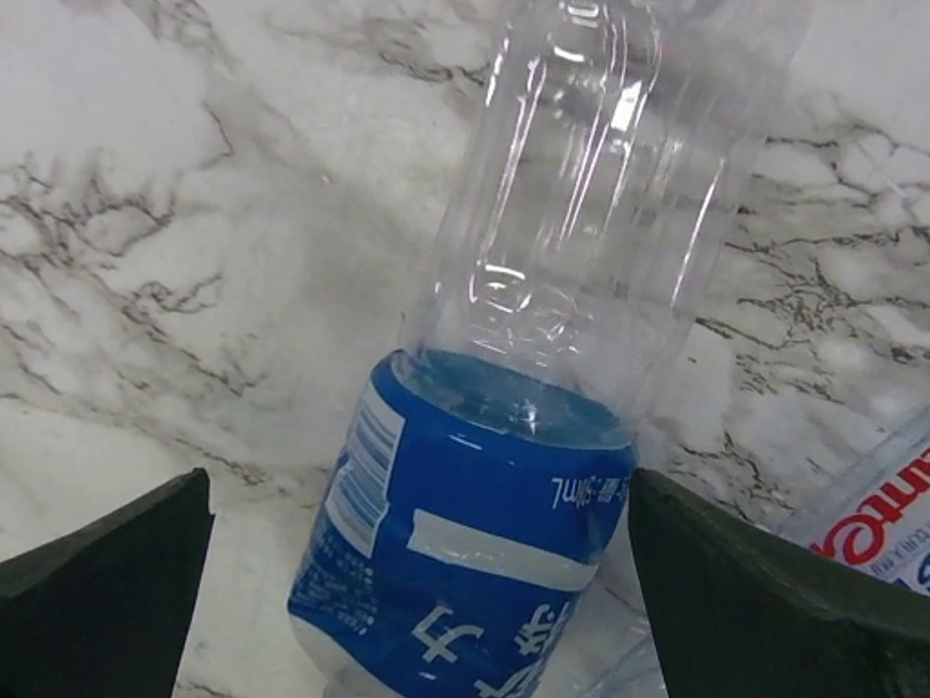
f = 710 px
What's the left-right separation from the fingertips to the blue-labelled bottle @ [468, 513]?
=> 1.0 cm to the right
